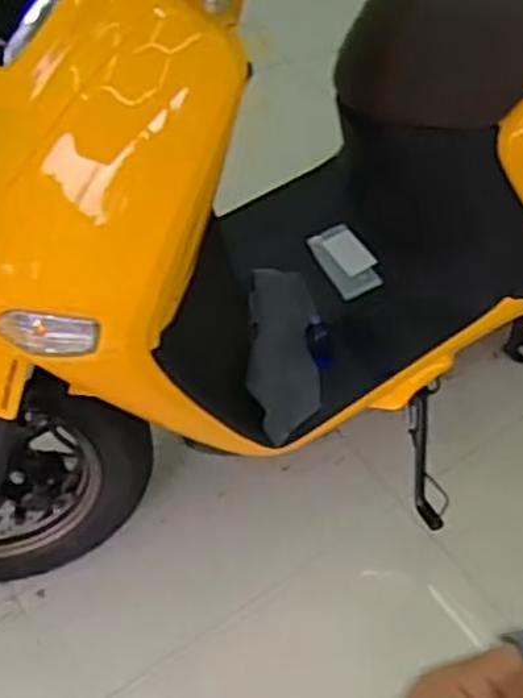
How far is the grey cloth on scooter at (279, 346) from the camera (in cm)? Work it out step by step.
Edge pixels: (275, 269), (279, 446)
Real span: about 24.8 cm
Apparent span = sqrt((279 - 275)^2 + (446 - 269)^2) = 177 px
Focal length: about 900 px
Distance = focal length * real span / apparent span = 900 * 24.8 / 177 = 126.1 cm
